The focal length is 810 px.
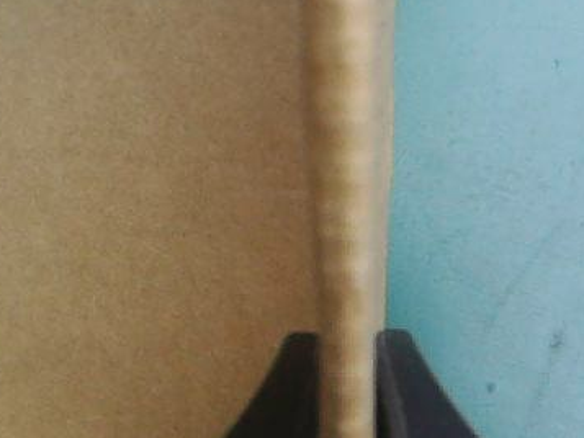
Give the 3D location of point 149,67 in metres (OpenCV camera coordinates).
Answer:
(-0.029, -0.031, 0.167)

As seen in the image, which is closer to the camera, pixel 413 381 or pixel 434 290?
pixel 413 381

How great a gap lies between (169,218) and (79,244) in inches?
0.86

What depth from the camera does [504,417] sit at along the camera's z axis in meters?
0.375

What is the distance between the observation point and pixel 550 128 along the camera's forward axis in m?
0.403

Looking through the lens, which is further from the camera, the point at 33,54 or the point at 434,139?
the point at 434,139

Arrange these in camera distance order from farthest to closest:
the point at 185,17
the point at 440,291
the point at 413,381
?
the point at 440,291 → the point at 185,17 → the point at 413,381

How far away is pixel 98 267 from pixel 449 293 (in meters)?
0.244

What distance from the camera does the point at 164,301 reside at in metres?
0.181

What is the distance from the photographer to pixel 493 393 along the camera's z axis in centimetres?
37.8

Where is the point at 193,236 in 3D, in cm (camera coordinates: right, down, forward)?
(-2.1, 0.4, 17.5)

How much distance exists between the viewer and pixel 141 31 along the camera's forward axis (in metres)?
0.165

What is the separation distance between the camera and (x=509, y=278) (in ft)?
1.278

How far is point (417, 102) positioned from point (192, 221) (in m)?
0.268

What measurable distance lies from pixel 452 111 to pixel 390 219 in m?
0.066

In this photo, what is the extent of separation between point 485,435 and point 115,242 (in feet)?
0.825

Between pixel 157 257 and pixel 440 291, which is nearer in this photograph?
pixel 157 257

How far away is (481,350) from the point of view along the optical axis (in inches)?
15.10

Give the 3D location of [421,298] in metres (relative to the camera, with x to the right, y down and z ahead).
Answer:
(0.063, 0.039, 0.395)

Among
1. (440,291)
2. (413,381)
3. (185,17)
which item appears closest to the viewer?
(413,381)

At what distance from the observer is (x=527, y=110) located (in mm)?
408

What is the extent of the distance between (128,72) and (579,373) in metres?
0.284

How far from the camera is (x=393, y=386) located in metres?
0.100
